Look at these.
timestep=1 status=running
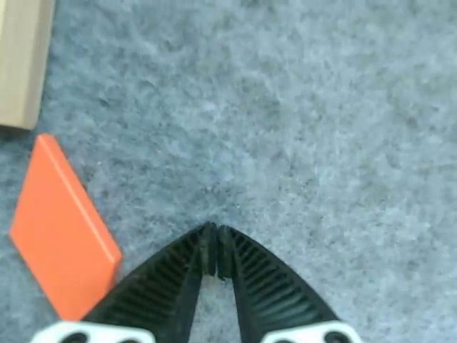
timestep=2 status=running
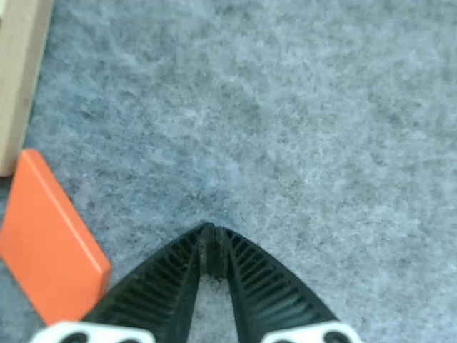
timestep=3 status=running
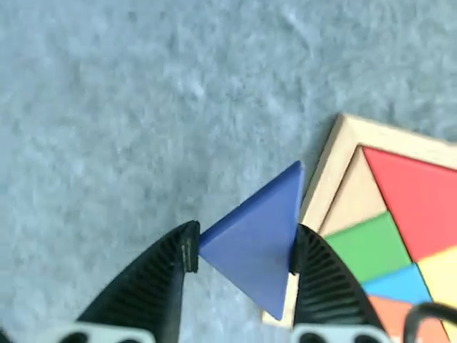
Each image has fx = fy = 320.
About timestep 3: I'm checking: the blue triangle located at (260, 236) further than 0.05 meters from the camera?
Yep.
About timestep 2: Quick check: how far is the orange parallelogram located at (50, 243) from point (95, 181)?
About 0.026 meters.
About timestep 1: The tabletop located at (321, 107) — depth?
About 0.136 meters.
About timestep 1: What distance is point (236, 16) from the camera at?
About 0.132 meters.
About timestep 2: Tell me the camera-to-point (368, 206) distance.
About 0.133 meters.
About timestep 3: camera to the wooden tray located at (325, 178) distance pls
About 0.145 meters.
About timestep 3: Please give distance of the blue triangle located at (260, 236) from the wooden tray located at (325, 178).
About 0.048 meters.
